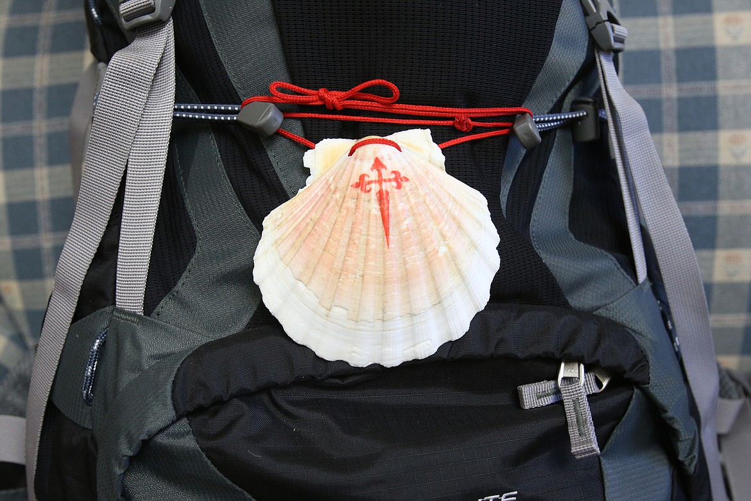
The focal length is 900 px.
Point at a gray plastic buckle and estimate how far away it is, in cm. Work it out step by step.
Pixel: (260, 118)
Endpoints: (237, 114), (281, 122)
Apparent size = √((281 - 237)² + (122 - 114)²) = 45 px
Physical size ≈ 2.2 cm
Distance from the camera = focal length · physical size / apparent size = 900 · 2.2 / 45 = 44.0 cm
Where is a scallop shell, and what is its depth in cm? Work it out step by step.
Pixel: (377, 252)
Endpoints: (271, 310), (481, 195)
Apparent size = √((481 - 271)² + (310 - 195)²) = 239 px
Physical size ≈ 11.2 cm
Distance from the camera = focal length · physical size / apparent size = 900 · 11.2 / 239 = 42.2 cm
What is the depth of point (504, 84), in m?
0.46
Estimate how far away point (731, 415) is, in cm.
57.5
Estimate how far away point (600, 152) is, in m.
0.53
